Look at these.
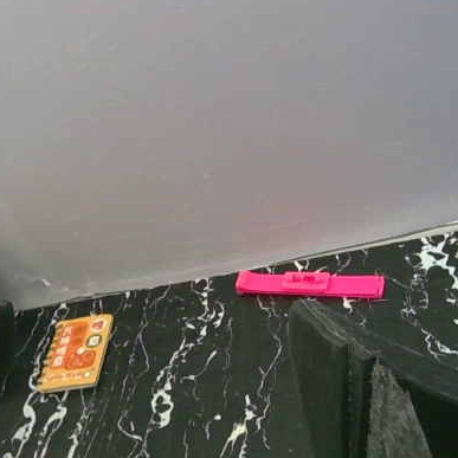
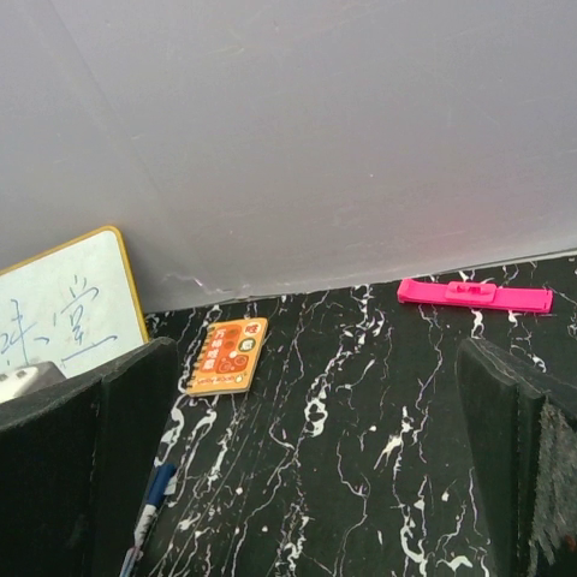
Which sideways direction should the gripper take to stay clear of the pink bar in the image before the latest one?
left
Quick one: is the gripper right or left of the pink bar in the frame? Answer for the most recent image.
left
